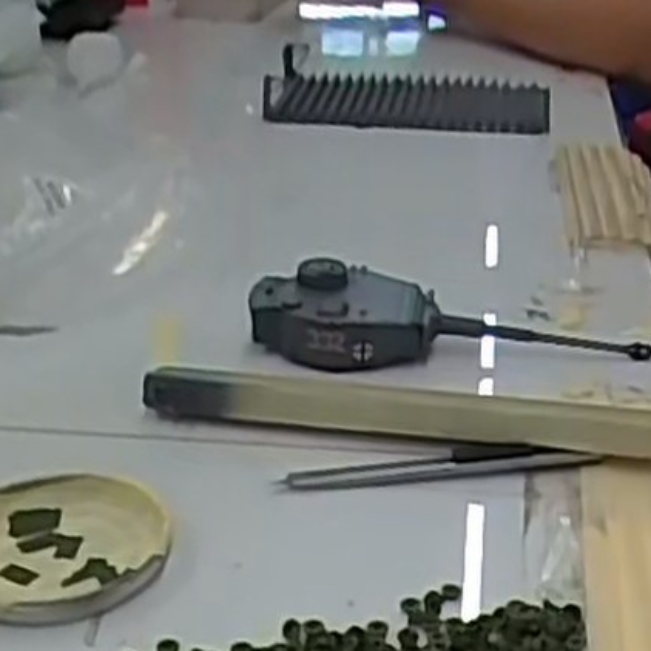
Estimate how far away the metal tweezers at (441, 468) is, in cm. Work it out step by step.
Opposite edges: (279, 486), (597, 455)
Physical size across the view ≈ 12.9 cm
Apparent size = √((597 − 279)² + (486 − 455)²) = 320 px
Focal length ≈ 1230 px
Distance from the camera = focal length × physical size ÷ apparent size = 1230 × 12.9 ÷ 320 = 49.6 cm
